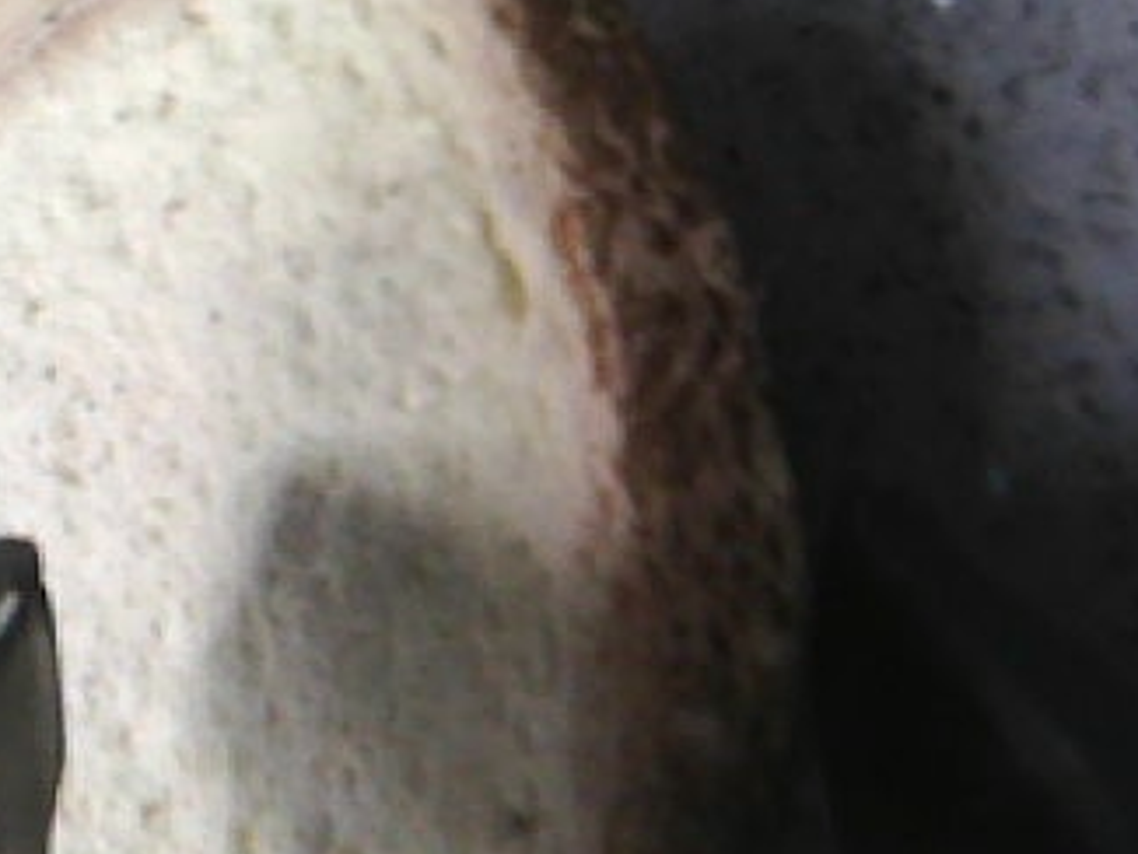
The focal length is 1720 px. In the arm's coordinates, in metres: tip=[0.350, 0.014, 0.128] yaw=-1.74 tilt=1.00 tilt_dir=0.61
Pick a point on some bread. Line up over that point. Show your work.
Bread: at (313, 302)
Spot straight below the gripper: (460, 649)
Offset right in the picture ≈ -0.012 m
Offset up in the picture ≈ 0.026 m
Picture right, in the arm's axes = (cos(yaw), sin(yaw)) = (cos(-1.74), sin(-1.74)) = (-0.168, -0.986)
Picture up, in the arm's axes = (-sin(yaw), cos(yaw)) = (0.986, -0.168)
Move = offset right × picture right + offset up × picture up = -0.012 × (-0.168, -0.986) + 0.026 × (0.986, -0.168) = (0.028, 0.007) m
Target = tip + move = (0.350, 0.014) + (0.028, 0.007) = (0.378, 0.021) m
Length of the move = √(0.028² + 0.007²) = 0.029 m
Lined up to begin with (within 0.02 m)? 0.029 ≥ 0.02, so no
